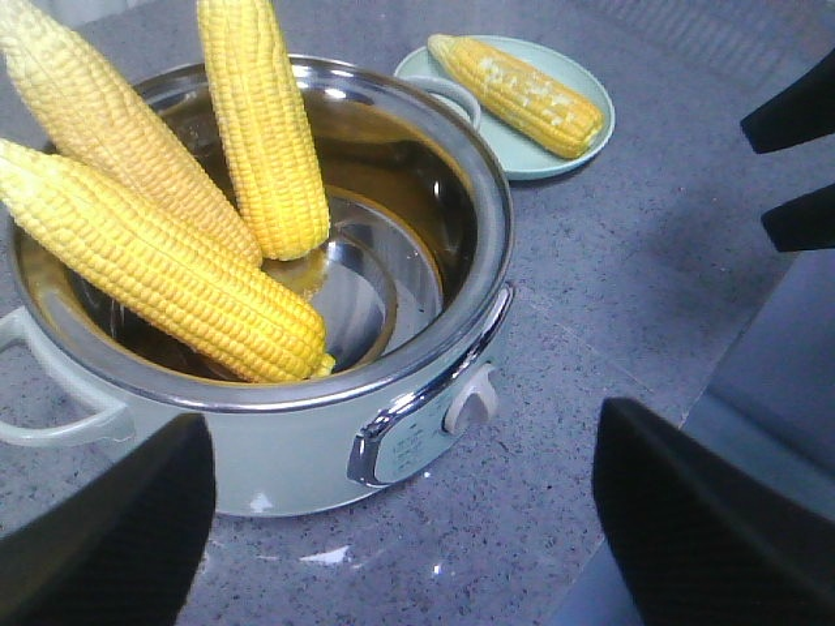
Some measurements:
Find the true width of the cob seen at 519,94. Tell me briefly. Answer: About 2.0 inches, judging by the image.
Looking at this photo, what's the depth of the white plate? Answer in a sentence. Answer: The white plate sits about 22.0 inches away.
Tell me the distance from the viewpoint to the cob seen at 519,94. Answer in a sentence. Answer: That's 21.9 inches.
